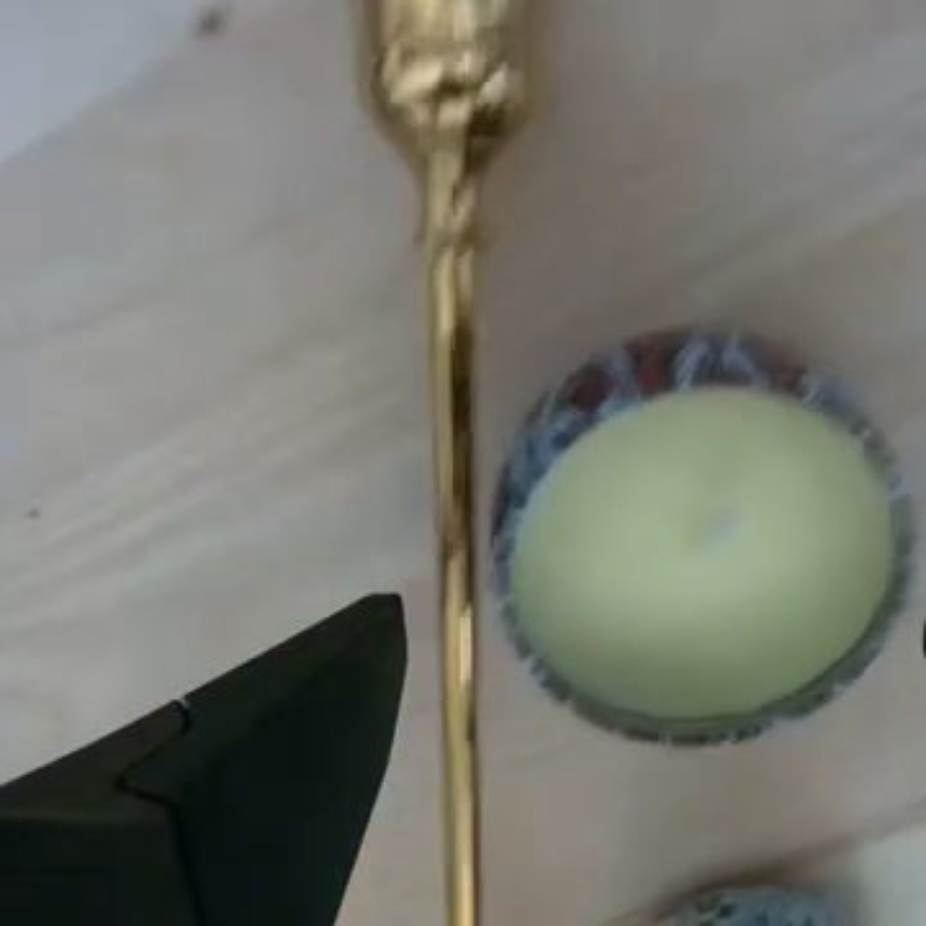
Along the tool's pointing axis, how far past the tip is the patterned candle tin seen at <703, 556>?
about 10 mm
